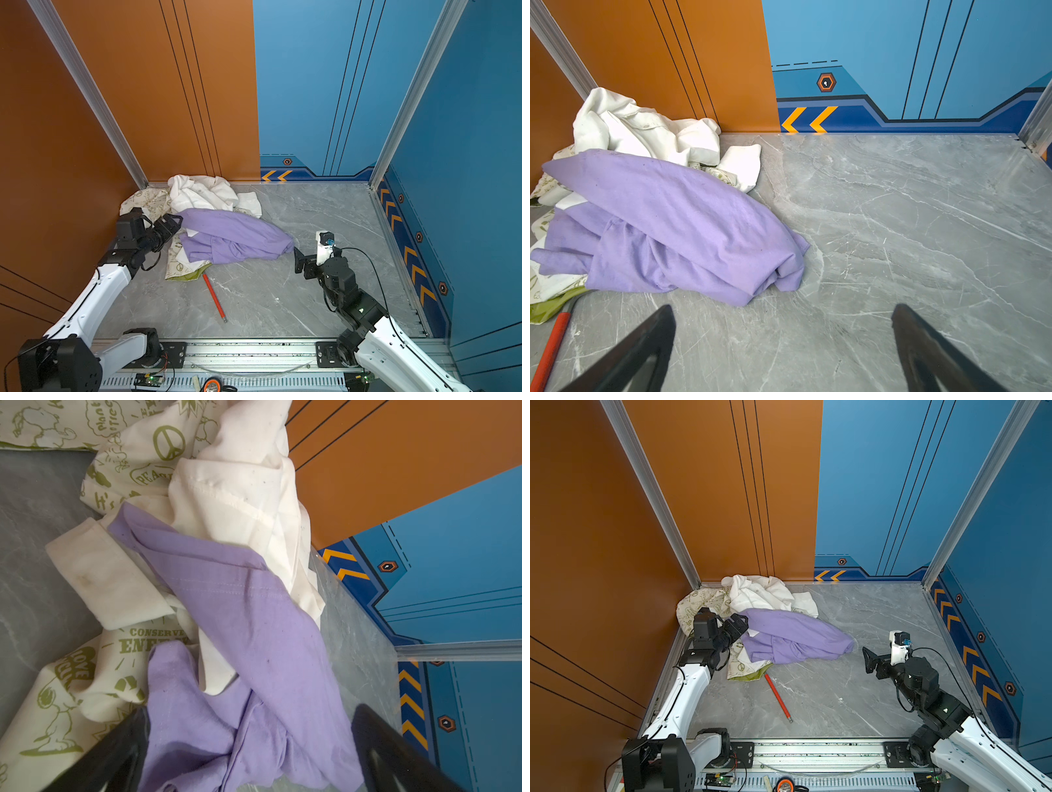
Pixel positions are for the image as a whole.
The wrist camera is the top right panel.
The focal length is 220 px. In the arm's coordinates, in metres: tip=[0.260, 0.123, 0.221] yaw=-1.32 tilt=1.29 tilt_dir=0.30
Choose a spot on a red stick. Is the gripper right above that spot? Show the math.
Red stick: pixel (550, 353)
Going straight down, the gripper lands at: (812, 391)
Gap right in the picture ≈ -0.346 m
Gap up in the picture ≈ 0.042 m
Picture right, in the arm's axes = (cos(yaw), sin(yaw)) = (cos(-1.32), sin(-1.32)) = (0.248, -0.969)
Picture up, in the arm's axes = (-sin(yaw), cos(yaw)) = (0.969, 0.248)
Move = gap right × picture right + gap up × picture up = -0.346 × (0.248, -0.969) + 0.042 × (0.969, 0.248) = (-0.045, 0.346) m
New position = tip + move = (0.260, 0.123) + (-0.045, 0.346) = (0.215, 0.469) m
Length of the move = √((-0.045)² + 0.346²) = 0.349 m
Lined up (within 0.02 m)? 0.349 ≥ 0.02, so no
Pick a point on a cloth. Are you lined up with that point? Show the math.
Cloth: pixel (667, 217)
Going straight down, the gripper lands at: (812, 391)
Gap right in the picture ≈ -0.205 m
Gap up in the picture ≈ 0.193 m
Picture right, in the arm's axes = (cos(yaw), sin(yaw)) = (cos(-1.32), sin(-1.32)) = (0.248, -0.969)
Picture up, in the arm's axes = (-sin(yaw), cos(yaw)) = (0.969, 0.248)
Move = gap right × picture right + gap up × picture up = -0.205 × (0.248, -0.969) + 0.193 × (0.969, 0.248) = (0.136, 0.247) m
New position = tip + move = (0.260, 0.123) + (0.136, 0.247) = (0.396, 0.370) m
Length of the move = √(0.136² + 0.247²) = 0.282 m
Lined up (within 0.02 m)? 0.282 ≥ 0.02, so no
